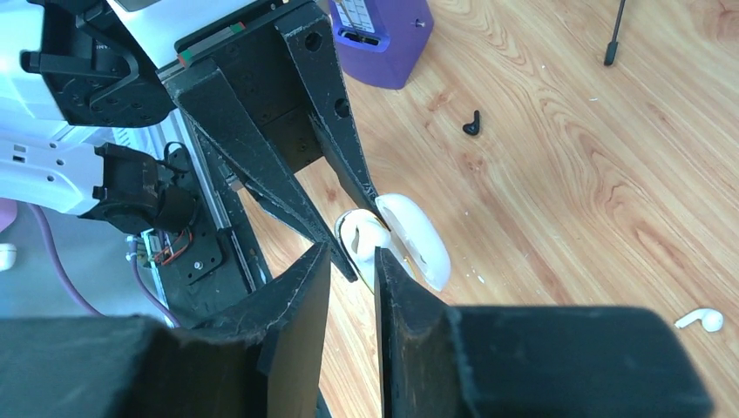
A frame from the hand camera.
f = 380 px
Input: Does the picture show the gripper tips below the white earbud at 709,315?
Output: No.
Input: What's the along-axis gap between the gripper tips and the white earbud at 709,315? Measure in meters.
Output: The forward distance from the fingertips along the approach axis to the white earbud at 709,315 is 0.046m.
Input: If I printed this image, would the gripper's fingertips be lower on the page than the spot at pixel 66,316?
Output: No.
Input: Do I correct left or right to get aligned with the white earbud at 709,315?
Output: Relative to the end effector, the white earbud at 709,315 falls on the right.
